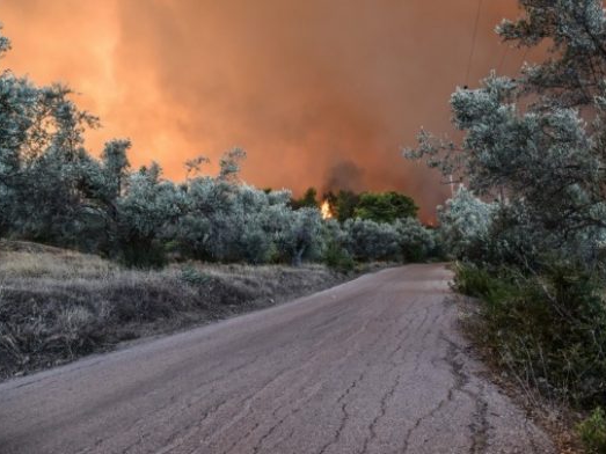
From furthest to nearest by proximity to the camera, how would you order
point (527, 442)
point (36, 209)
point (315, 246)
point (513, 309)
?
point (315, 246)
point (36, 209)
point (513, 309)
point (527, 442)

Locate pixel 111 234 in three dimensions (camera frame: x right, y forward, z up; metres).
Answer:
(-8.41, 21.76, -0.33)

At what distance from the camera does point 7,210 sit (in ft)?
69.6

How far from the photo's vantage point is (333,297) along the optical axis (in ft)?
66.8

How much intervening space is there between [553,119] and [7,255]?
23310 mm

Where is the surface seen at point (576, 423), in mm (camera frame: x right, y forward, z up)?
(3056, 5157, -2197)

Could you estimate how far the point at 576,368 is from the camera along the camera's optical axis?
5963 mm

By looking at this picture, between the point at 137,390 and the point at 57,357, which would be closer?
the point at 137,390

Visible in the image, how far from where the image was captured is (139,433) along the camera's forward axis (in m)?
5.27

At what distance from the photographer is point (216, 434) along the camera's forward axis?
512 cm

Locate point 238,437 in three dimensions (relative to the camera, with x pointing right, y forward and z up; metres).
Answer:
(-0.67, 5.04, -2.19)

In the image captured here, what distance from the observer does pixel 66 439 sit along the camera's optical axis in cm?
524

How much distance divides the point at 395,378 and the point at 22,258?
61.5 feet

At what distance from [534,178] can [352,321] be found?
18.5 ft

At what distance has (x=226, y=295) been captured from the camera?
18.2 meters

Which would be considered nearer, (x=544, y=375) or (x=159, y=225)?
(x=544, y=375)

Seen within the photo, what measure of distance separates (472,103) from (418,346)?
6.21 meters

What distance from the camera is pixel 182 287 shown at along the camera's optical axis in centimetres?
1616

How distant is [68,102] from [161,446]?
61.0ft

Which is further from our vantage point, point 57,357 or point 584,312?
point 57,357

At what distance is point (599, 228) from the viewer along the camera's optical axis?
1060 centimetres

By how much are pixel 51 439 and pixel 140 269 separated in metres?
15.0

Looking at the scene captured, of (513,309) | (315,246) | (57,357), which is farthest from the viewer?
(315,246)
